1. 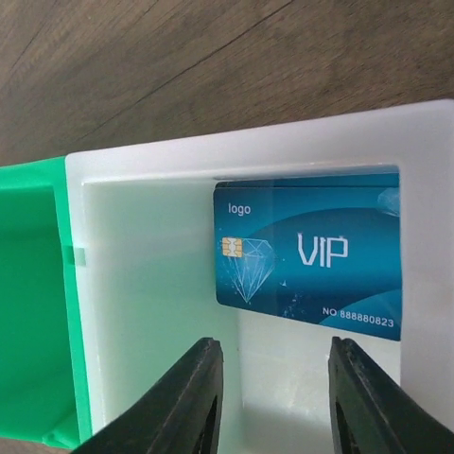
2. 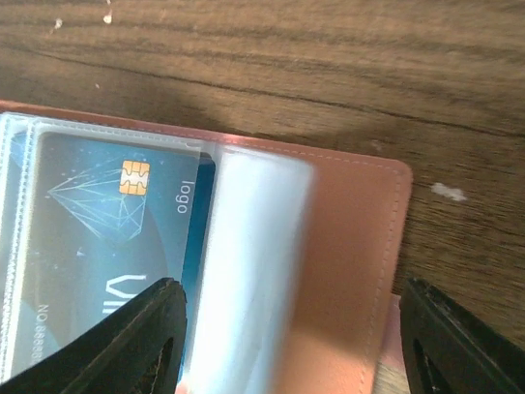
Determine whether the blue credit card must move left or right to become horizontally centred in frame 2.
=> right
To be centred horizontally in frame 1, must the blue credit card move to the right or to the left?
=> left
